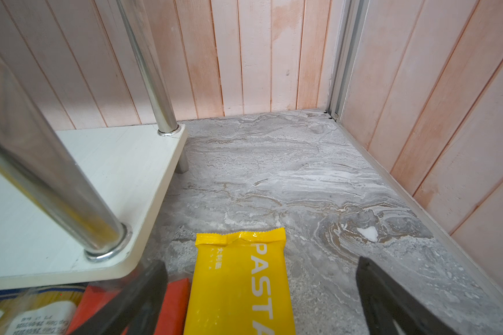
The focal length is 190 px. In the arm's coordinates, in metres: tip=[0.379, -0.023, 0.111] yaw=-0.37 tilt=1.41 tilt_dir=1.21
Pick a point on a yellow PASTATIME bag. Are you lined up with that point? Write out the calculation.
Yellow PASTATIME bag: pixel (240, 302)
Where the gripper would land if it went straight down: (261, 326)
Gap right in the image ≈ -0.016 m
Gap up in the image ≈ 0.014 m
Image right, in the arm's axes = (cos(yaw), sin(yaw)) = (cos(-0.37), sin(-0.37)) = (0.932, -0.362)
Image up, in the arm's axes = (-sin(yaw), cos(yaw)) = (0.362, 0.932)
Move = gap right × image right + gap up × image up = -0.016 × (0.932, -0.362) + 0.014 × (0.362, 0.932) = (-0.010, 0.019) m
New position = tip + move = (0.379, -0.023) + (-0.010, 0.019) = (0.369, -0.004) m
Distance to move = √((-0.010)² + 0.019²) = 0.021 m
Lined up (within 0.02 m)? 0.021 ≥ 0.02, so no
